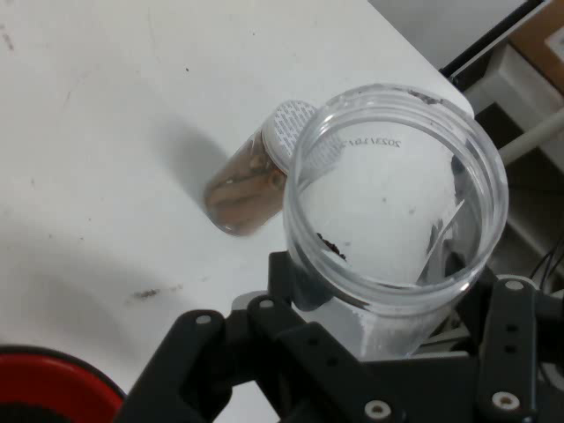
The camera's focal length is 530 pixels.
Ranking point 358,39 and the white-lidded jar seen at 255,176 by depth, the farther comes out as point 358,39.
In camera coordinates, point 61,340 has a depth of 0.354 m.
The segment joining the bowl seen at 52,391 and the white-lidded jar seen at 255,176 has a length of 0.199 m.
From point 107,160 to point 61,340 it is 0.147 m.
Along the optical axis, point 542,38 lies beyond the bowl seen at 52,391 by 0.890 m.
